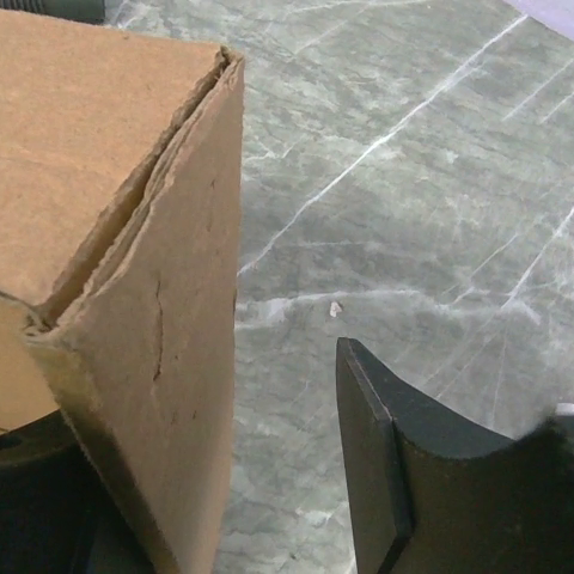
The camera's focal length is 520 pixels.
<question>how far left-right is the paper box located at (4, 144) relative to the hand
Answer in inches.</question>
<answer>left by 1.2</answer>
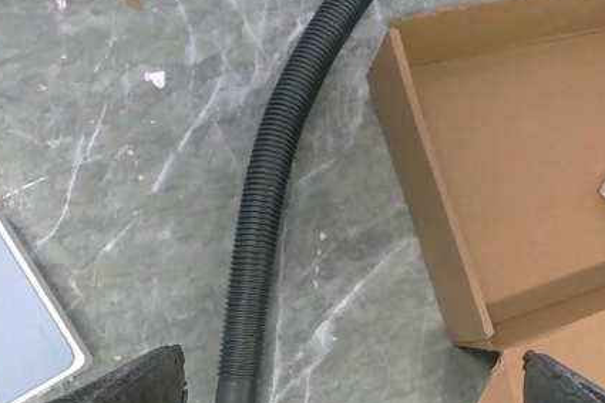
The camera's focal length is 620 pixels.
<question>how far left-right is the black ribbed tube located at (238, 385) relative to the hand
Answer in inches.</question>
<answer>left by 2.8</answer>
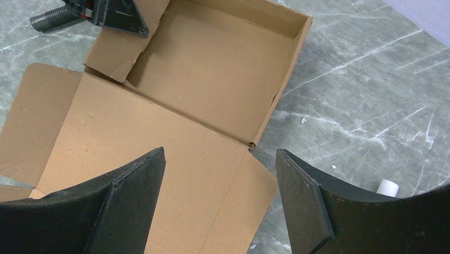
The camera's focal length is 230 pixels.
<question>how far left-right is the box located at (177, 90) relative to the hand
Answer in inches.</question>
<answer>left by 3.0</answer>
